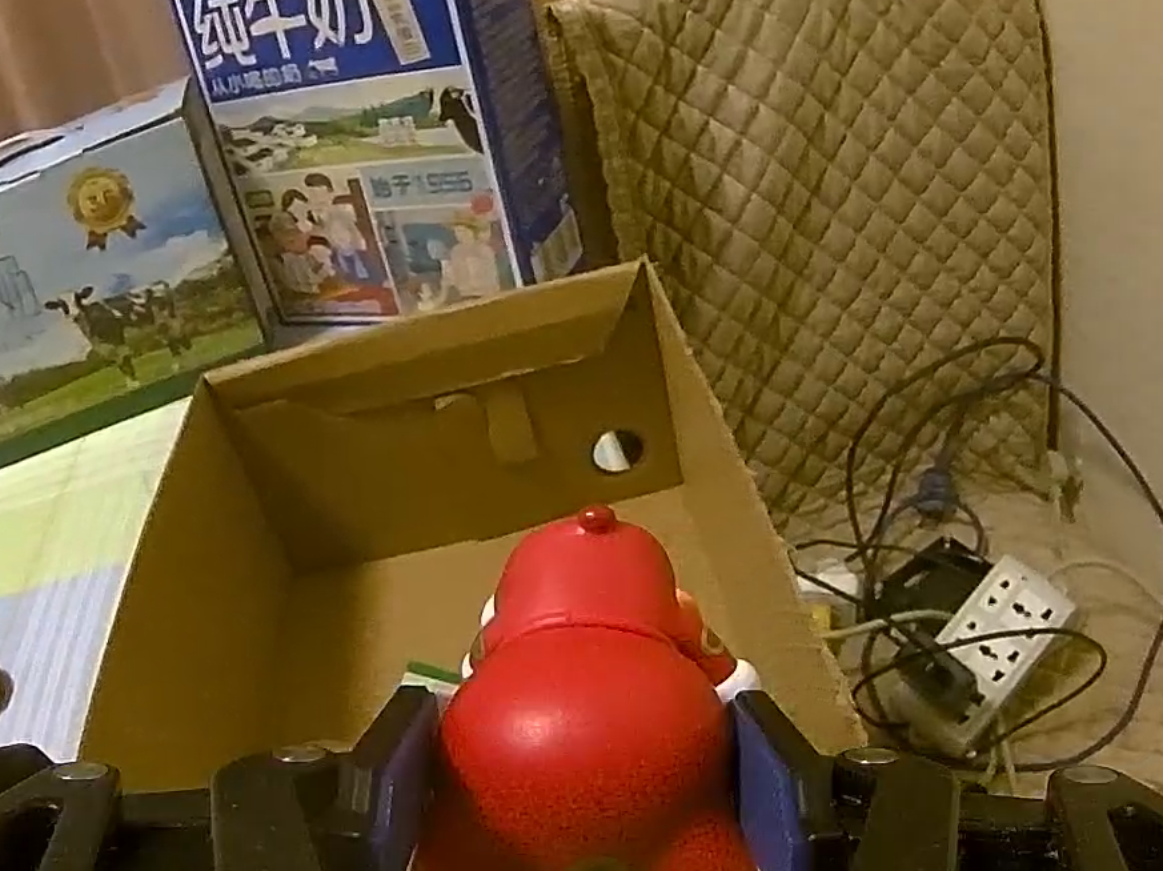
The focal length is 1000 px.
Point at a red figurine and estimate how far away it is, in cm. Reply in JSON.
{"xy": [581, 787], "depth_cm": 11.8}
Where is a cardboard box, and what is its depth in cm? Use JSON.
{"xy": [48, 294], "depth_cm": 60.5}
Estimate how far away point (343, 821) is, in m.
0.096
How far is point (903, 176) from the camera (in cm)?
75.8
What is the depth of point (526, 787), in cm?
11.8
